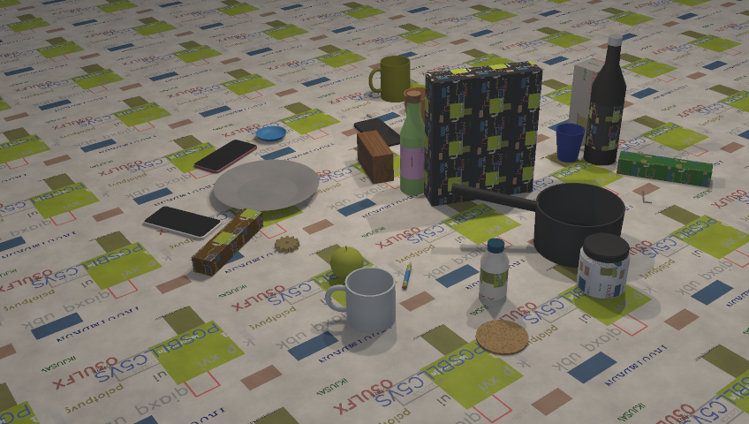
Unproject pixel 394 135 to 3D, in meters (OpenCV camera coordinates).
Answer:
(0.050, -0.192, 2.101)

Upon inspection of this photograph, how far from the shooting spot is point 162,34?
2.826 m

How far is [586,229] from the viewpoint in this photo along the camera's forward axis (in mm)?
1555

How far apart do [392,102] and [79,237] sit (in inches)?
36.99

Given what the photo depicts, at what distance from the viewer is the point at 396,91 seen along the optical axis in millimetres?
2281

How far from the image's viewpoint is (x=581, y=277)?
4.992ft

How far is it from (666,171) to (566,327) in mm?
607

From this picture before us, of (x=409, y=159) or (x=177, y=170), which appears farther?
(x=177, y=170)

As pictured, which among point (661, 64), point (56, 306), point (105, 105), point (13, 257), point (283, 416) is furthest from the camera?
point (661, 64)

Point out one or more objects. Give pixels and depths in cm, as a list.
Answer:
- bottle (494,274): 147.0 cm
- box (227,242): 164.1 cm

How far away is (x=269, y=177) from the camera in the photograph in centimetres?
193.2

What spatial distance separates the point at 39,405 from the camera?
131.5 cm

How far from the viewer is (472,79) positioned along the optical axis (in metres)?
1.682

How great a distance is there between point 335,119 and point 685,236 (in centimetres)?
94.6

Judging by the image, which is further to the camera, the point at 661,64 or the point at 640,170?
the point at 661,64

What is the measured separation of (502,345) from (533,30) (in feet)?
5.381

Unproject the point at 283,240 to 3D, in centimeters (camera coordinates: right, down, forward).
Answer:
(-18.3, 5.8, 169.0)

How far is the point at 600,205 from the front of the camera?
1.693m
